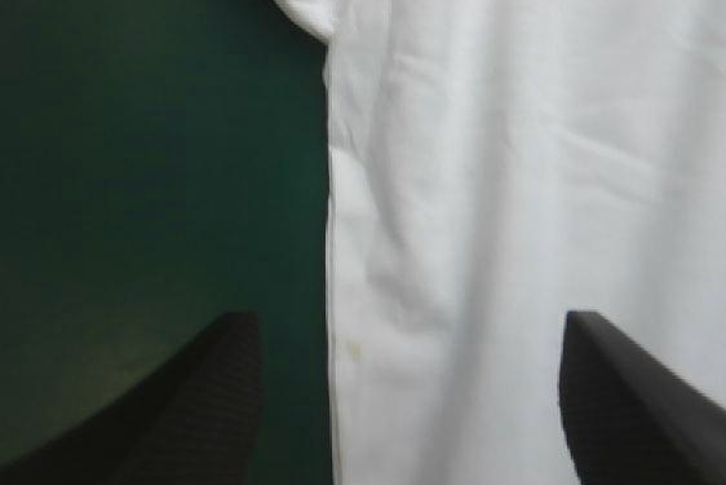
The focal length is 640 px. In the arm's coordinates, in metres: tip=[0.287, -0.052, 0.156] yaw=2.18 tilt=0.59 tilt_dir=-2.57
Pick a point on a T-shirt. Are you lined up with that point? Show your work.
T-shirt: at (578, 96)
Where the gripper would land: (409, 346)
Gap right in the picture ≈ 0.061 m
Gap up in the picture ≈ 0.083 m
Picture right, in the arm's axes = (cos(yaw), sin(yaw)) = (cos(2.18), sin(2.18)) = (-0.572, 0.820)
Picture up, in the arm's axes = (-sin(yaw), cos(yaw)) = (-0.820, -0.572)
Move = gap right × picture right + gap up × picture up = 0.061 × (-0.572, 0.820) + 0.083 × (-0.820, -0.572) = (-0.103, 0.003) m
Goal = tip + move = (0.287, -0.052) + (-0.103, 0.003) = (0.184, -0.049) m
Length of the move = √((-0.103)² + 0.003²) = 0.103 m
Lined up (within 0.02 m)? 0.103 ≥ 0.02, so no
